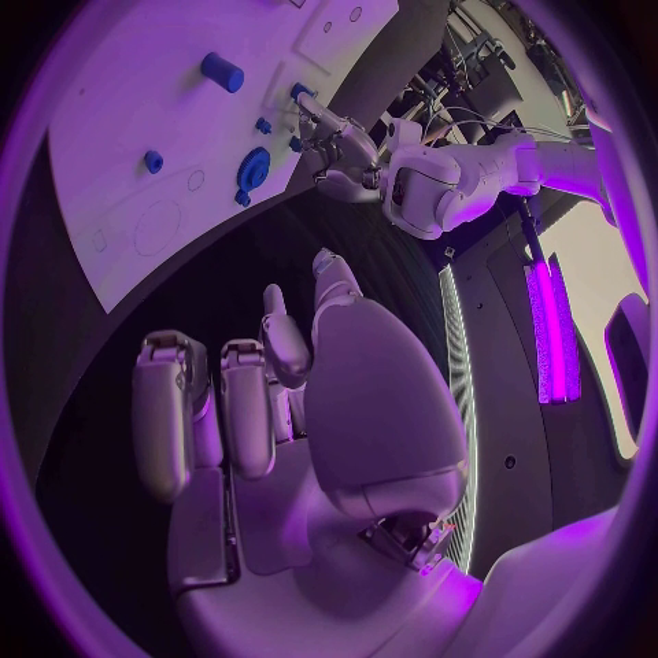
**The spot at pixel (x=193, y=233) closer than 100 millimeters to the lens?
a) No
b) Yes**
a) No

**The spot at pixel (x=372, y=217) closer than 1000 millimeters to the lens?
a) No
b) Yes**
a) No

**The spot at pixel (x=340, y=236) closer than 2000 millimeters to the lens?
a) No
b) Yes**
b) Yes

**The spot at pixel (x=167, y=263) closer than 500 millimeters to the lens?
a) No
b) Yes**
b) Yes

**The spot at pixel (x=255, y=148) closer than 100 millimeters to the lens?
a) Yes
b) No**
b) No

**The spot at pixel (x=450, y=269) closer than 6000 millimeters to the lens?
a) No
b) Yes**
b) Yes

